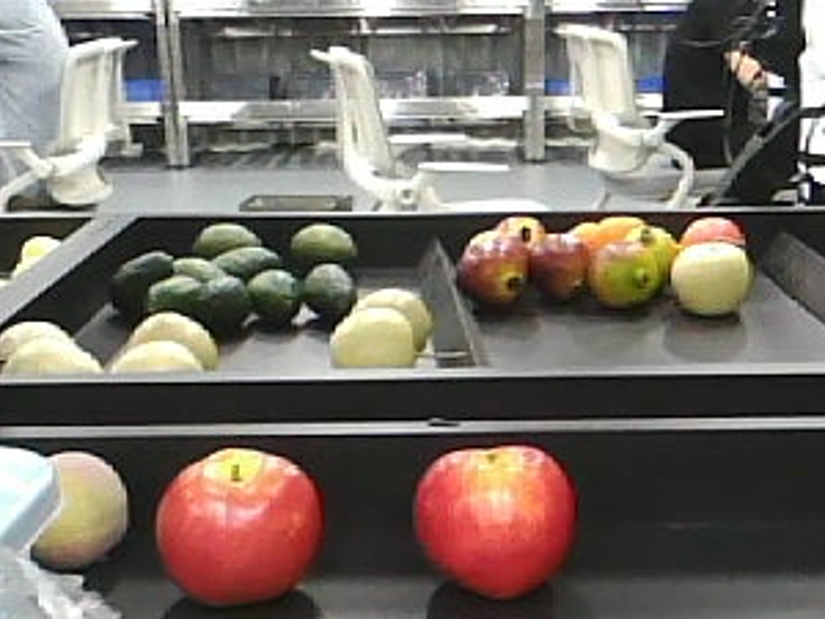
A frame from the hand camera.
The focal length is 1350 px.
1. Suppose someone pokes the bright red fruit at pixel (240, 524) so it slides right in the picture; does it go away from the centre or toward the centre of the frame?
Toward the centre
2. If someone accidentally deleted half the image and the bright red fruit at pixel (240, 524) survived, which half went, left or right?
Right
